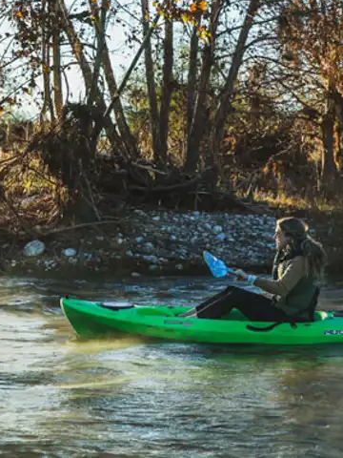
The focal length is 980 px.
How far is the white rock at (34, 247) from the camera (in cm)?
1413.3
